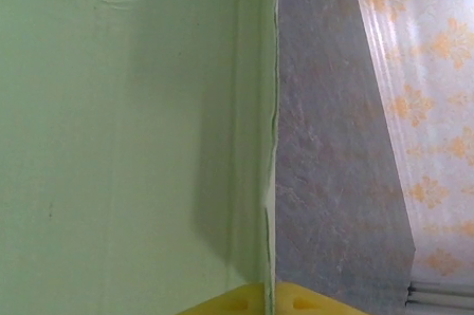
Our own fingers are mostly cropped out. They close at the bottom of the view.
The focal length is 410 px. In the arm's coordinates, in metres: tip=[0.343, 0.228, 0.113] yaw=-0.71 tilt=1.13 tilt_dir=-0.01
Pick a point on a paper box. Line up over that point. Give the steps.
Paper box: at (88, 162)
Spot straight below the gripper: (53, 275)
Offset right in the image ~ 0.006 m
Offset up in the image ~ 0.039 m
Image right, in the arm's axes = (cos(yaw), sin(yaw)) = (cos(-0.71), sin(-0.71)) = (0.758, -0.652)
Image up, in the arm's axes = (-sin(yaw), cos(yaw)) = (0.652, 0.758)
Move = offset right * image right + offset up * image up = 0.006 * (0.758, -0.652) + 0.039 * (0.652, 0.758) = (0.030, 0.026) m
New position = tip + move = (0.343, 0.228) + (0.030, 0.026) = (0.373, 0.254) m
Distance to move = sqrt(0.030**2 + 0.026**2) = 0.040 m
Already lined up (within 0.02 m)? 0.040 >= 0.02, so no
